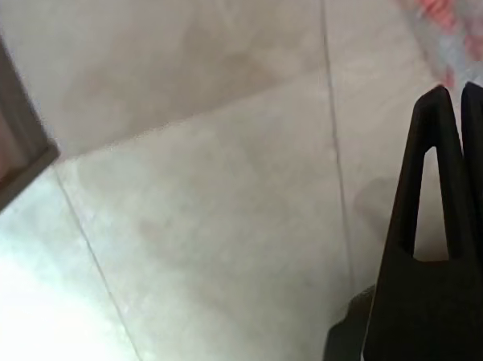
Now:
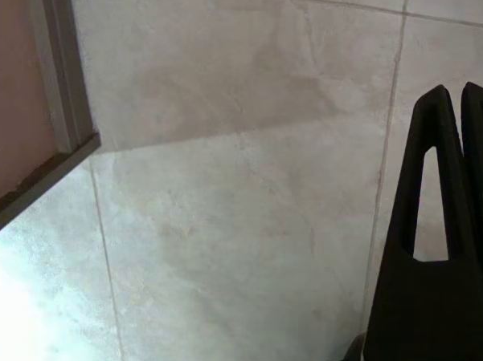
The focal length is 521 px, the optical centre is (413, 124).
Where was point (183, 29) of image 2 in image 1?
[106, 25]
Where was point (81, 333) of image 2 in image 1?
[92, 335]
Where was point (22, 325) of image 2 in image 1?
[36, 338]
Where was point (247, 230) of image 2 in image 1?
[220, 213]
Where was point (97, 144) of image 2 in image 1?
[55, 154]
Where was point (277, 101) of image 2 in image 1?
[216, 81]
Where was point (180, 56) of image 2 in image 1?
[111, 53]
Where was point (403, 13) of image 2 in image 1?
out of view
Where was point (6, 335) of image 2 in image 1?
[24, 350]
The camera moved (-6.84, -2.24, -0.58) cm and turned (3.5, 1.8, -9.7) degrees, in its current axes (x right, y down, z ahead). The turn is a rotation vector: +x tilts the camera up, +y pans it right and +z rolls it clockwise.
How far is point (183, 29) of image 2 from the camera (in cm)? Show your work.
Same point in image 1: (106, 25)
Lens distortion: small
Corrected for the turn = (106, 25) rotated by (-3.5, -1.8, 9.7) degrees = (106, 4)
Shift in x = 106 − 183 = -77 px
Pixels from centre = 106 − 413 = -307 px
Depth = (focal length × move right − pixels from centre × move ahead) / shift = (521 × (-6.84) − (-307) × (-0.58)) / (-77) = (-3563.64 − 178.06) / (-77) = -3741.7 / (-77) = 48.6 cm
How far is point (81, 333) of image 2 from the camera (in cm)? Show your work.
Same point in image 1: (92, 335)
Lens distortion: small
Corrected for the turn = (92, 335) rotated by (-3.5, -1.8, 9.7) degrees = (25, 316)
Shift in x = 25 − 81 = -56 px
Pixels from centre = 25 − 413 = -388 px
Depth = (focal length × move right − pixels from centre × move ahead) / shift = (521 × (-6.84) − (-388) × (-0.58)) / (-56) = (-3563.64 − 225.04) / (-56) = -3788.68 / (-56) = 67.7 cm
